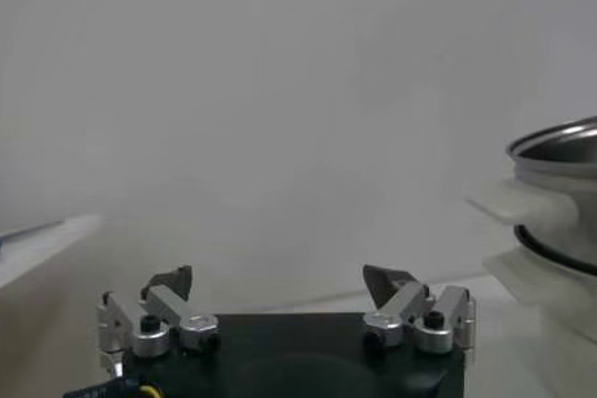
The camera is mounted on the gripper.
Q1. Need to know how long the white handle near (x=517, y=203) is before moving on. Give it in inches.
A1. Best guess, 2.8 in.

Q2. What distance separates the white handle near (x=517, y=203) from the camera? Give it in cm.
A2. It's 30.2 cm away.

